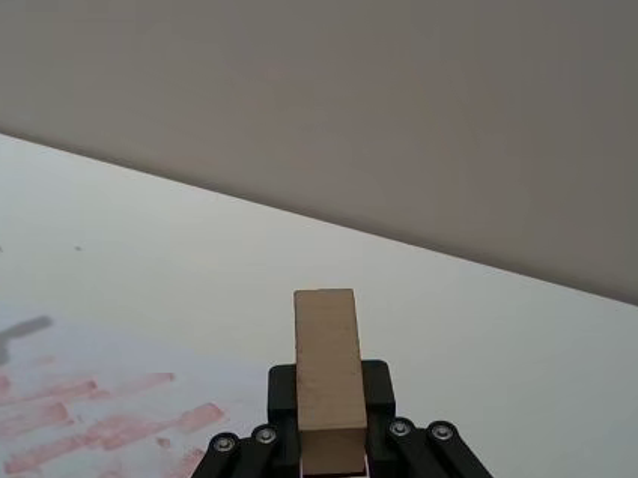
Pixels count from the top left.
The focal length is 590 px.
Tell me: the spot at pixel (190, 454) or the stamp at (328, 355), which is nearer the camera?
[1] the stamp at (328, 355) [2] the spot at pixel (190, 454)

1

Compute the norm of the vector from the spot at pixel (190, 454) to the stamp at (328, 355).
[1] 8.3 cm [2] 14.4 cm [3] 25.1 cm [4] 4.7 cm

2

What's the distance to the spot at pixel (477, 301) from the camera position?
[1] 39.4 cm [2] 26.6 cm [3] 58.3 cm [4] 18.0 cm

1

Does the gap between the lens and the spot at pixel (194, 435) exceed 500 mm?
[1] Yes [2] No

2

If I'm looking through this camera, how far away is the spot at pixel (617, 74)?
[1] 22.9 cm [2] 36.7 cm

2

